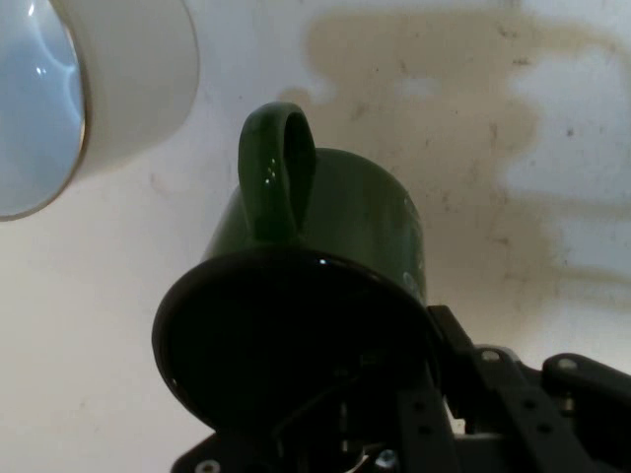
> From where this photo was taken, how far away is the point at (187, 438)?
39.9 centimetres
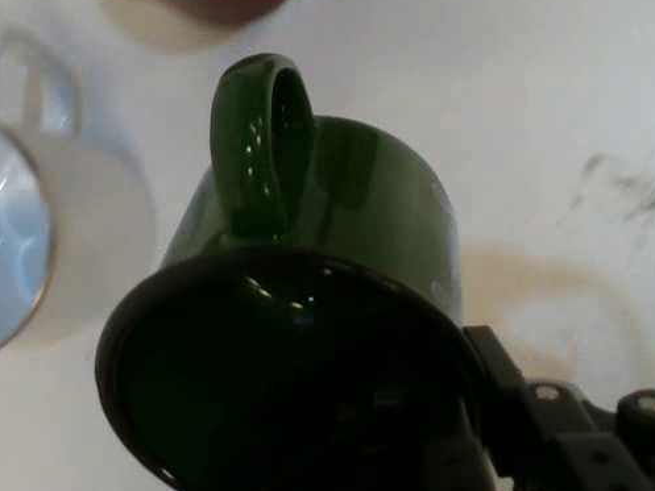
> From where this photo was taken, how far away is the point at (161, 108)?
40.4 centimetres
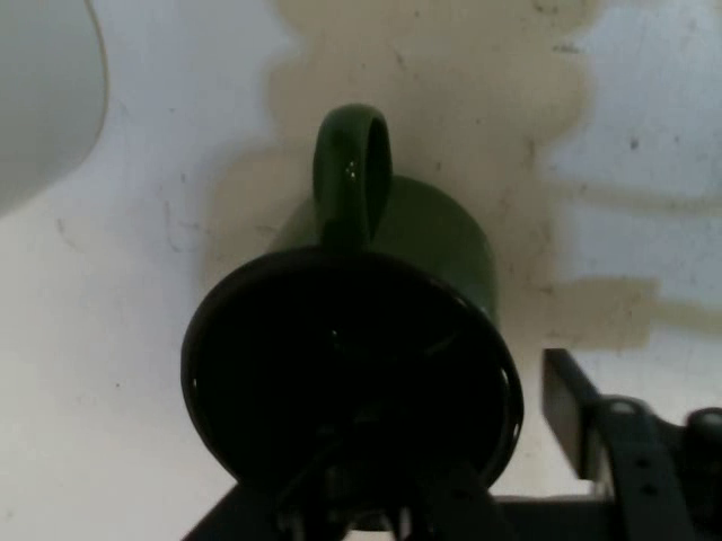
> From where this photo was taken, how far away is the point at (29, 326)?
29.8 centimetres
